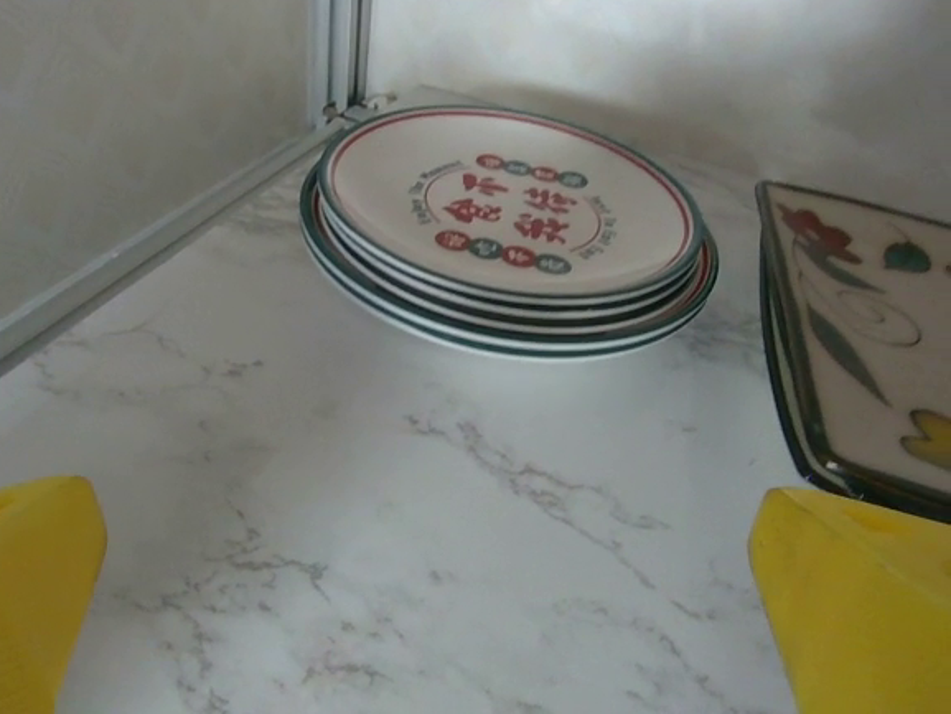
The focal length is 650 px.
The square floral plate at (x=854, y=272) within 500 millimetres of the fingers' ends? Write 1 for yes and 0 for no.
1
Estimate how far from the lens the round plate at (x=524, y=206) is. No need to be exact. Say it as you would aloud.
three hundred sixteen millimetres
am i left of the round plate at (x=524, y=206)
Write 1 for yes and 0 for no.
1
